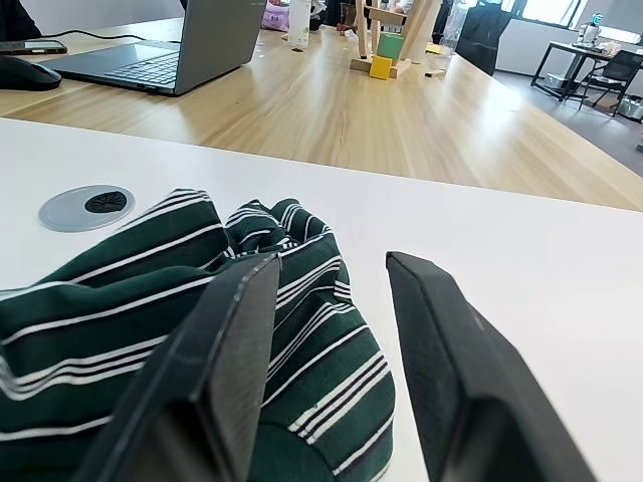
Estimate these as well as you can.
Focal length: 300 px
### Depth reading at the wooden desk at <422, 119> (mm)? If it isn't there, say "absent".
Depth: 543 millimeters.

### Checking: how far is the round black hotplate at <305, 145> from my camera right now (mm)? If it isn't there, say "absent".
absent

### How far is the spot at pixel <238, 334> from me, looking through this camera (mm)?
Around 66 millimeters.

